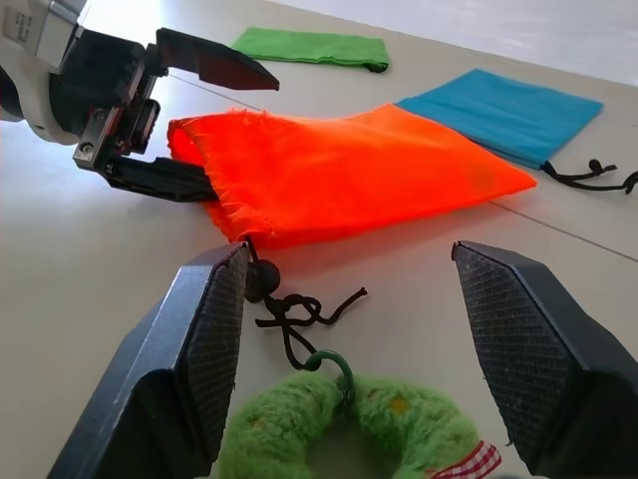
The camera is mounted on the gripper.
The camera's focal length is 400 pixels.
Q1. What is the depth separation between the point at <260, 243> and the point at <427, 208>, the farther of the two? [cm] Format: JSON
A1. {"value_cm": 4.0}

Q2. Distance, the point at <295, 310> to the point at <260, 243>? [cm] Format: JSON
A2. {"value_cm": 4.0}

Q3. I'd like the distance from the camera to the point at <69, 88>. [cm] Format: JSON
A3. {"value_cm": 19.3}

